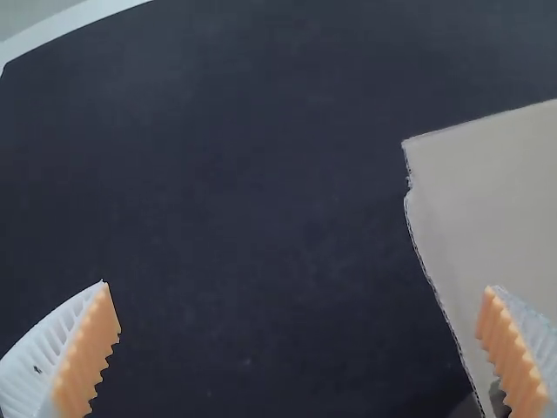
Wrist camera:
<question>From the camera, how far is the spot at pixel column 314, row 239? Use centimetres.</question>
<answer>It's roughly 37.8 centimetres from the lens.</answer>
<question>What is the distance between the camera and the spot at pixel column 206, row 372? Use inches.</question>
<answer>12.5 inches from the camera.</answer>
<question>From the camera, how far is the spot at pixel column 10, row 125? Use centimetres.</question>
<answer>The depth is 52.7 centimetres.</answer>
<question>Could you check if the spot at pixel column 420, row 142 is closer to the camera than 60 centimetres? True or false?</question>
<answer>True</answer>
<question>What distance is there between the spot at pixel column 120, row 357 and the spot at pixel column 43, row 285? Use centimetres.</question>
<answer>11.3 centimetres</answer>
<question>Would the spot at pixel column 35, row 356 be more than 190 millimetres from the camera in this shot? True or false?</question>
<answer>False</answer>
